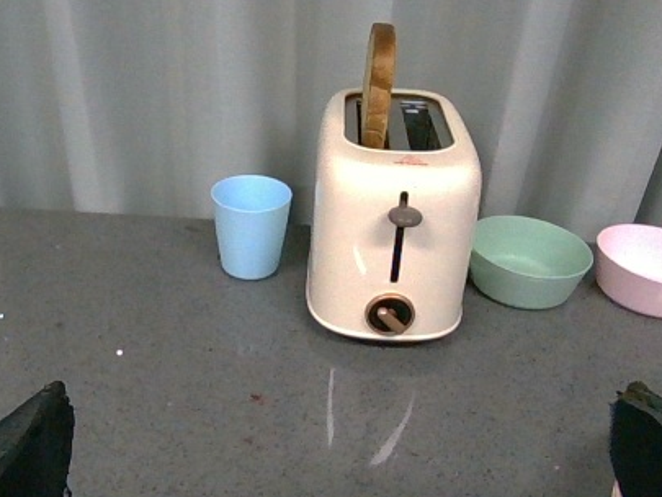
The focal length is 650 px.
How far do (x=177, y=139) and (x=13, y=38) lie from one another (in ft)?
0.655

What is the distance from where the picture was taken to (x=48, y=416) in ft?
0.281

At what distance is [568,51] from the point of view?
0.664 meters

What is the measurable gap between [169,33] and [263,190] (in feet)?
0.617

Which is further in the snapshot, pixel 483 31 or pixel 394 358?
pixel 483 31

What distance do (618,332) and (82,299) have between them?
1.628ft

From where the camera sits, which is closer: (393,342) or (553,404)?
(553,404)

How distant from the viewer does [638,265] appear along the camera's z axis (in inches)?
27.81

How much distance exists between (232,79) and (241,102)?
0.027 m

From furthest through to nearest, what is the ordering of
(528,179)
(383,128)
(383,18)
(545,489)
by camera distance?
(528,179), (383,18), (383,128), (545,489)

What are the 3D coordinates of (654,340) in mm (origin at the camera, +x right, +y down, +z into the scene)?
(290, 83, 604)

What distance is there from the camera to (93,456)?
1.429 feet

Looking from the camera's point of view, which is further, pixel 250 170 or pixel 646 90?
pixel 250 170

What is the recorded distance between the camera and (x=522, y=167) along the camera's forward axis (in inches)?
28.04

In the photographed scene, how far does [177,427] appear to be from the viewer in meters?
0.466

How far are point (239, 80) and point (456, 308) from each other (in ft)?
1.041

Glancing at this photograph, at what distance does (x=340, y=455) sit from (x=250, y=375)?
0.352 ft

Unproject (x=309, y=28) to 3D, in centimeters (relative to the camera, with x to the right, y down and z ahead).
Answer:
(-2.3, -22.4, 67.1)

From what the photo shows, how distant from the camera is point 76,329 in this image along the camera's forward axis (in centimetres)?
55.7

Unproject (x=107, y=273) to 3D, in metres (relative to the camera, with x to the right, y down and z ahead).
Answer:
(-0.224, 0.025, 0.637)

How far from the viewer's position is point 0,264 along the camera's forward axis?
63.9cm

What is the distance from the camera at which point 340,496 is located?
16.72 inches

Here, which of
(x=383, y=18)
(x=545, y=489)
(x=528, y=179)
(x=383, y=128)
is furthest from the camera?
(x=528, y=179)
